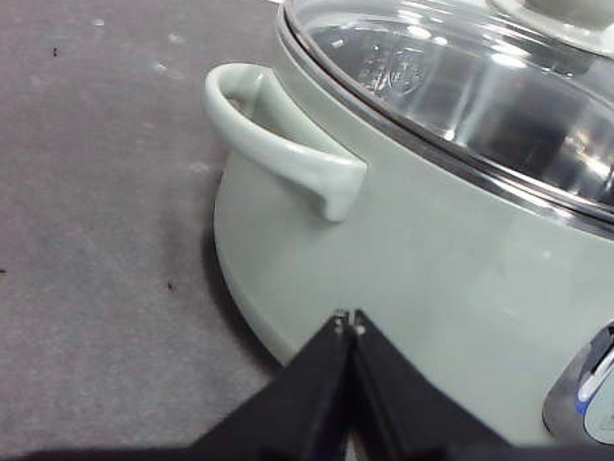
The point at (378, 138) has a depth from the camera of 197 millimetres.
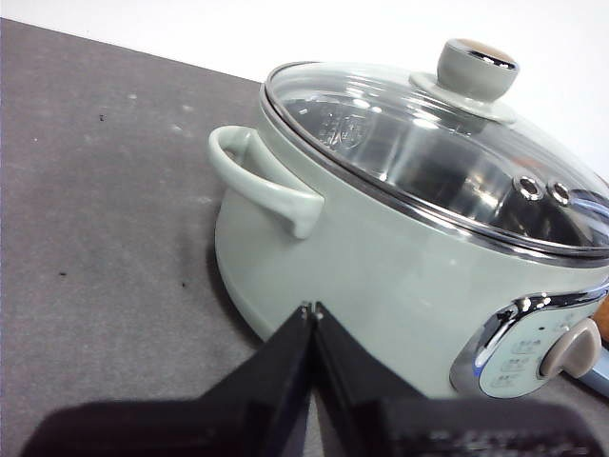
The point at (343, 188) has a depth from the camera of 197 millimetres.
